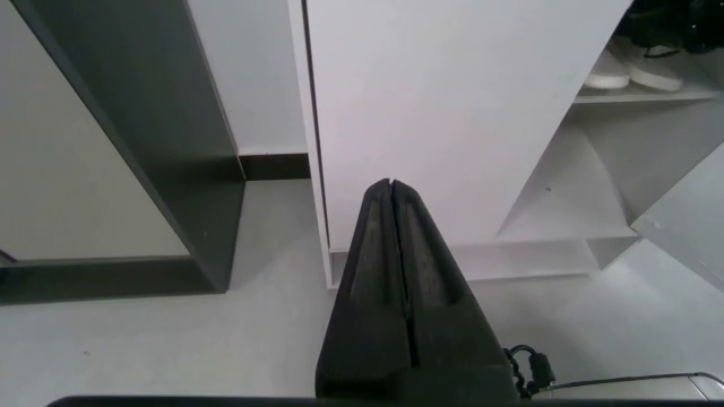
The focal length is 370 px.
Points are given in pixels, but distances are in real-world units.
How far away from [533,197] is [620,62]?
24.0 centimetres

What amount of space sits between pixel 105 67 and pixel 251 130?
38.4 cm

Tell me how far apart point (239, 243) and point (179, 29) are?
39.7 cm

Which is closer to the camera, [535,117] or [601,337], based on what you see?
[535,117]

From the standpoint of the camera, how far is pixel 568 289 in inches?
27.83

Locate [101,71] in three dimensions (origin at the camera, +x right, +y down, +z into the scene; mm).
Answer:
(-246, -130, 345)

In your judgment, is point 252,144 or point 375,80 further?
point 252,144

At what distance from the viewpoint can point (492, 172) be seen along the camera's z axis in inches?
18.03

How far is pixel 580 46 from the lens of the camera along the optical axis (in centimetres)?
33.2

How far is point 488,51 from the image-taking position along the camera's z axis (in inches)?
13.00

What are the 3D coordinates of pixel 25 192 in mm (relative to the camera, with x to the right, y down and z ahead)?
(-393, -20, 427)

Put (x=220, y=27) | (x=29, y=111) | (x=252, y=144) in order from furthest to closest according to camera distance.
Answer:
(x=252, y=144) > (x=220, y=27) > (x=29, y=111)

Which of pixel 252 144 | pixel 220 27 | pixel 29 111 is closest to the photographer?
pixel 29 111

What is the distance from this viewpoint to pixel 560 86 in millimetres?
364

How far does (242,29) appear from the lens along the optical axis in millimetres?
578

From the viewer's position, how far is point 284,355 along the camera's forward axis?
0.625 meters

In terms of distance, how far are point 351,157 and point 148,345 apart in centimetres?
50.2

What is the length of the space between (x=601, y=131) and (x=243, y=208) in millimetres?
716

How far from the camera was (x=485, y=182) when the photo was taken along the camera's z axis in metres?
0.473

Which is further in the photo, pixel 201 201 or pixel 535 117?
pixel 201 201

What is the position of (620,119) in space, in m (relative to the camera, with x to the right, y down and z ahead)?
(0.444, -0.156, 0.631)

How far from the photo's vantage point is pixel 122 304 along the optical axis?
2.182 ft

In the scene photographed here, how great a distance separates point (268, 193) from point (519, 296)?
55.3 centimetres
